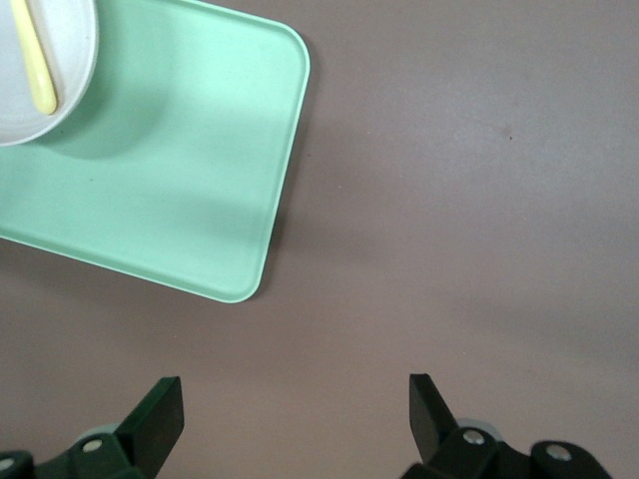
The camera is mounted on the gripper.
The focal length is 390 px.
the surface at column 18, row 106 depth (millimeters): 361
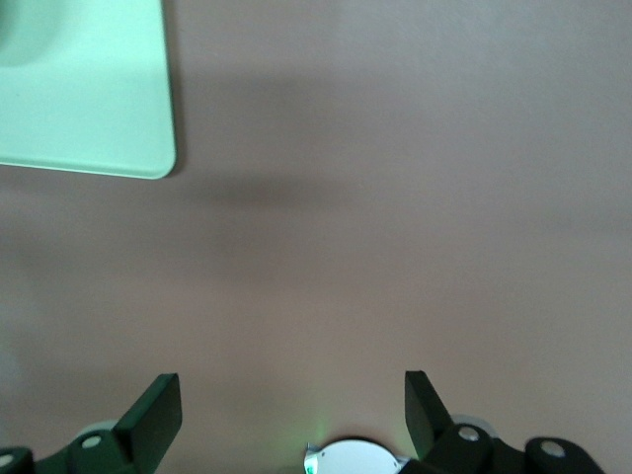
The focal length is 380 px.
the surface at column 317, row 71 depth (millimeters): 400
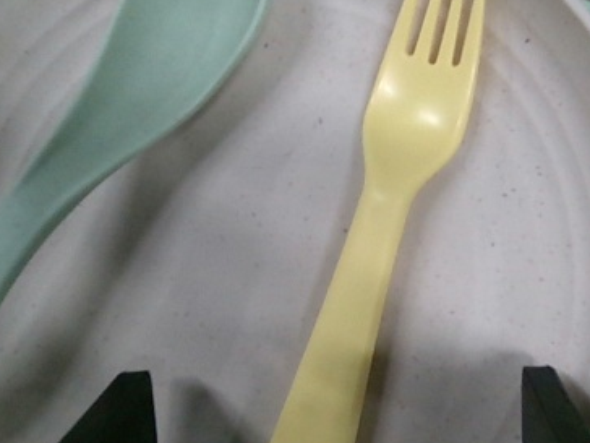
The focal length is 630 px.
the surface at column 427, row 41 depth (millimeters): 147
